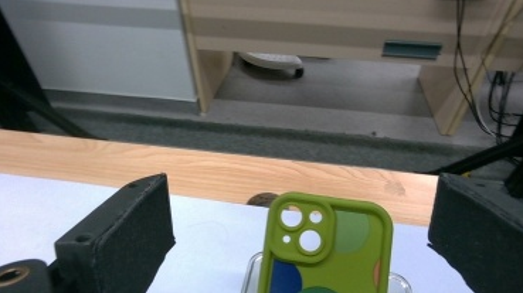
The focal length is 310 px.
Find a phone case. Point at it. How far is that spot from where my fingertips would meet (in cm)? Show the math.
Where the fingertips would meet: pixel (298, 186), depth ≈ 11.2 cm
Phone case: pixel (328, 238), depth ≈ 18.7 cm
Forward = object depth − fingertip depth = 18.7 − 11.2 = 7.5 cm
Right of the fingertips ≈ 2.4 cm
Down from the fingertips ≈ 3.6 cm
Straight-line distance = √(forward² + right² + down²) = √(7.5² + 2.4² + 3.6²) = 8.7 cm
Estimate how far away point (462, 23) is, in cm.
110.0
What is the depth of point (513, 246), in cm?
6.8
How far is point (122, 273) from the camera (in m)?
0.069
